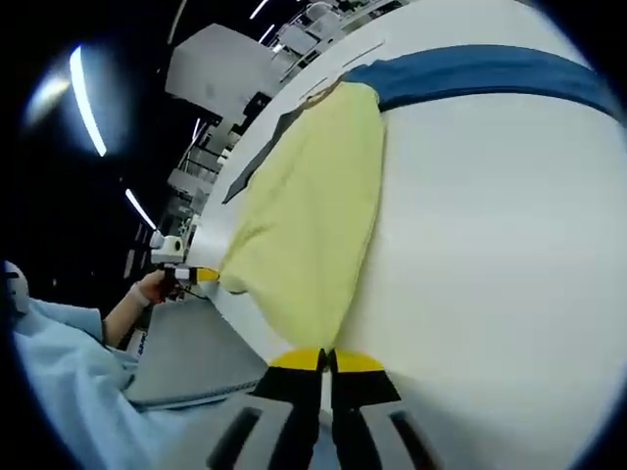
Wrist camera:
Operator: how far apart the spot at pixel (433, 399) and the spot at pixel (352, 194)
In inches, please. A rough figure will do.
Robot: 6 inches.
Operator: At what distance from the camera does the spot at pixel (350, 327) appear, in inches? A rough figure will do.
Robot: 5 inches.
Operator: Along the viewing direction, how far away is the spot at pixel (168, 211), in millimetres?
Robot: 4599 millimetres.
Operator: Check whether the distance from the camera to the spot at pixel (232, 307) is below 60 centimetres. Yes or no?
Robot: Yes.
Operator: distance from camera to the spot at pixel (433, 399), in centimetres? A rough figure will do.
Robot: 8 centimetres.
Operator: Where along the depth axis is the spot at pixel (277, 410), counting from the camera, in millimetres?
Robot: 52 millimetres.
